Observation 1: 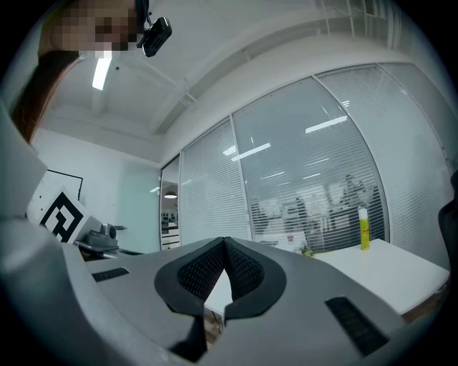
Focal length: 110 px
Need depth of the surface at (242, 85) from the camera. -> 126 centimeters.
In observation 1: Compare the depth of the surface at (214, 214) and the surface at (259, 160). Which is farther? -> The surface at (214, 214).
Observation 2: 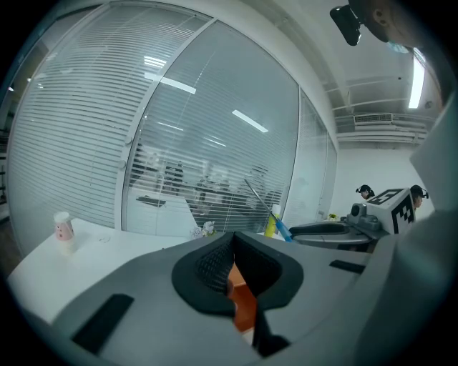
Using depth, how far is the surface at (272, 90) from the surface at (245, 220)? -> 100 centimeters.
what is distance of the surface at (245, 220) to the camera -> 67 centimeters.
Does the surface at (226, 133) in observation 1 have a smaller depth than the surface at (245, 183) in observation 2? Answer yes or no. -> No.
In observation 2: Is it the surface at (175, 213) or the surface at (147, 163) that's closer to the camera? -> The surface at (147, 163).
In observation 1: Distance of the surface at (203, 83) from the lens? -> 170 centimeters.
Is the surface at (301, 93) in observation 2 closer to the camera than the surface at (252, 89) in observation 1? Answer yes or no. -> Yes.
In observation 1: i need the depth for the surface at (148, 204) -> 183 centimeters.
